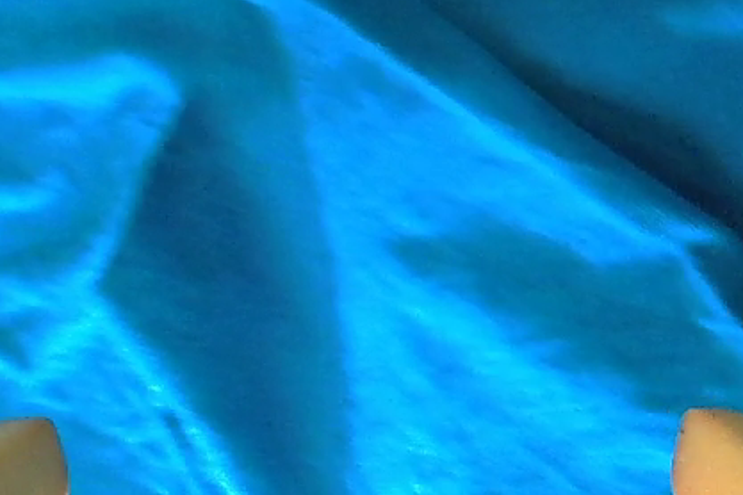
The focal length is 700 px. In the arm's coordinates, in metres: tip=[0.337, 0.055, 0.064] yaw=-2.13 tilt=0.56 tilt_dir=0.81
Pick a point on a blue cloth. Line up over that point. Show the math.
Blue cloth: at (366, 251)
Going straight down, the gripper lands at: (491, 310)
Gap right in the image ≈ -0.025 m
Gap up in the image ≈ 0.007 m
Image right, in the arm's axes = (cos(yaw), sin(yaw)) = (cos(-2.13), sin(-2.13)) = (-0.531, -0.848)
Image up, in the arm's axes = (-sin(yaw), cos(yaw)) = (0.848, -0.531)
Move = gap right · image right + gap up · image up = -0.025 · (-0.531, -0.848) + 0.007 · (0.848, -0.531) = (0.019, 0.017) m
Goal = tip + move = (0.337, 0.055) + (0.019, 0.017) = (0.356, 0.072) m
Length of the move = √(0.019² + 0.017²) = 0.025 m
Lined up before moving (within 0.02 m)? 0.025 ≥ 0.02, so no
